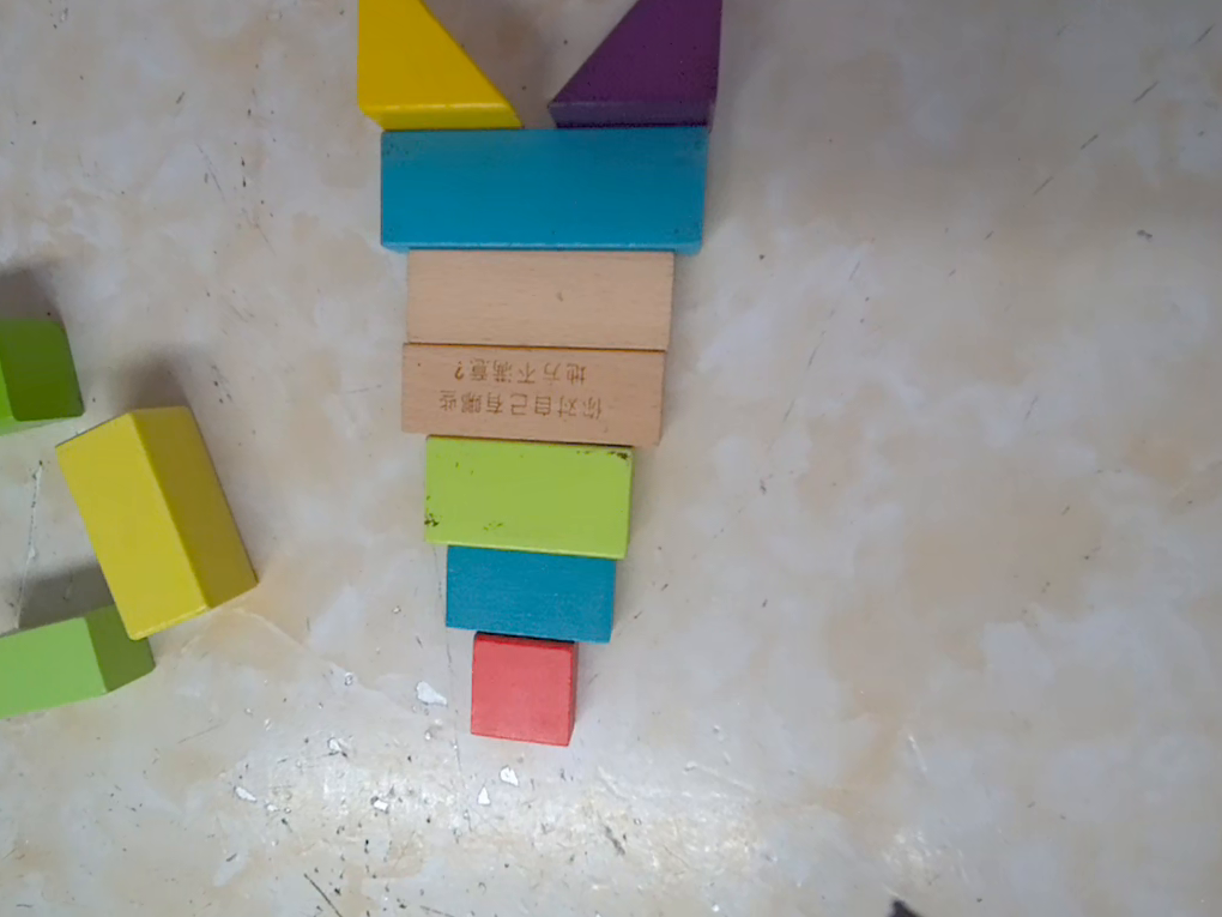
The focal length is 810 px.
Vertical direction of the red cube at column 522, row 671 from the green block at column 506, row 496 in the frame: down
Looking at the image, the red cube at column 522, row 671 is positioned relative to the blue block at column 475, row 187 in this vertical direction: down.
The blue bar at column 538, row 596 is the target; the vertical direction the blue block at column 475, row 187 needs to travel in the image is down.
